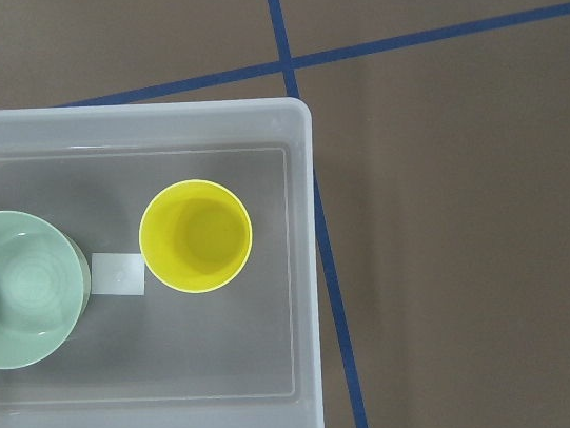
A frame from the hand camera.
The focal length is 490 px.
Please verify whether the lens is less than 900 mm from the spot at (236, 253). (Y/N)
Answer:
Y
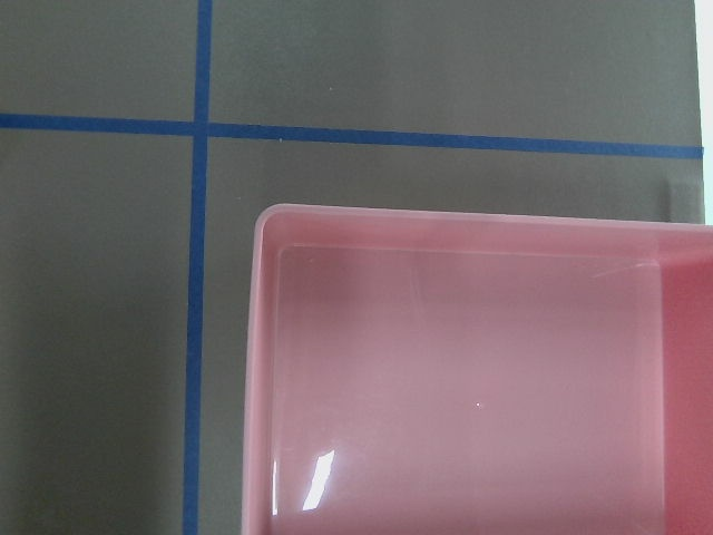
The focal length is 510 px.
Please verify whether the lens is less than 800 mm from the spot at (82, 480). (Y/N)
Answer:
Y
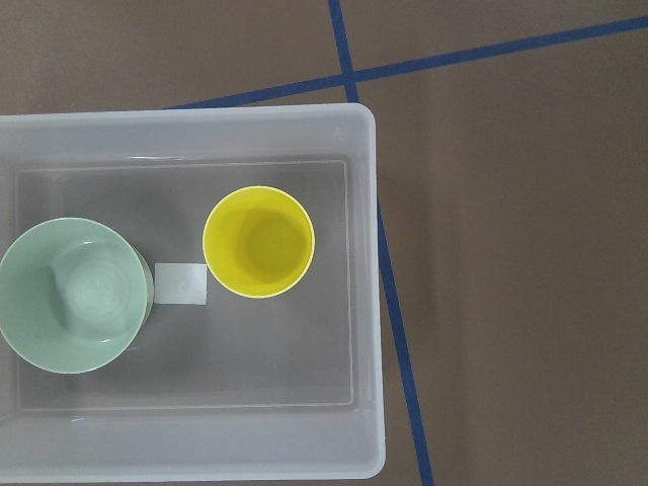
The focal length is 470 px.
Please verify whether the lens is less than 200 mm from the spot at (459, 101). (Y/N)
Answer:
N
